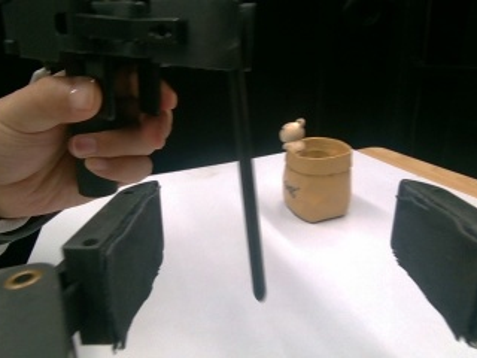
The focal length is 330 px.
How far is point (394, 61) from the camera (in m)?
1.298
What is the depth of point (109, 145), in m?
0.183
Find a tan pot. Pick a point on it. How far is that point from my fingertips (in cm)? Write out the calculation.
Where the fingertips would meet: pixel (273, 197), depth: about 11.2 cm
Tan pot: pixel (315, 185), depth: about 34.5 cm
Forward = object depth - fingertip depth = 34.5 - 11.2 = 23.3 cm
Right of the fingertips: about 6.2 cm
Down from the fingertips: about 0.1 cm
Straight-line distance = sqrt(forward^2 + right^2 + down^2) = sqrt(23.3^2 + 6.2^2 + 0.1^2) = 24.1 cm
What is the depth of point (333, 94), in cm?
126.4
